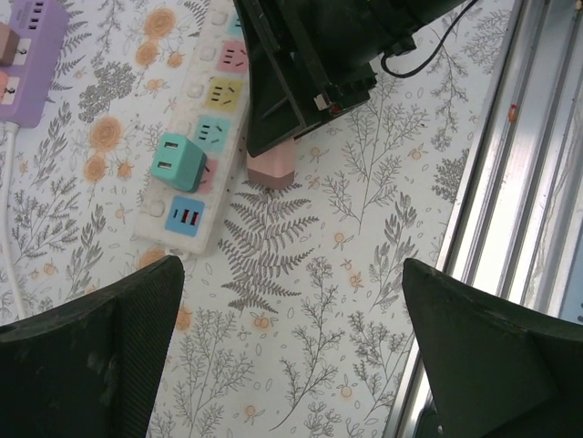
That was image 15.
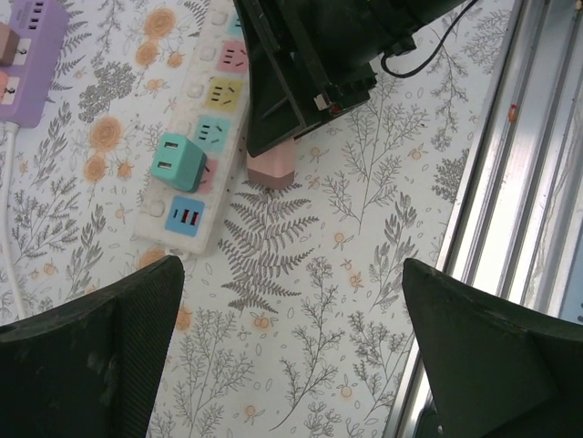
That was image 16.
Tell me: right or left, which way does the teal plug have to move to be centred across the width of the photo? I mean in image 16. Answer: Right
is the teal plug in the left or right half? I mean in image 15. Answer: Left
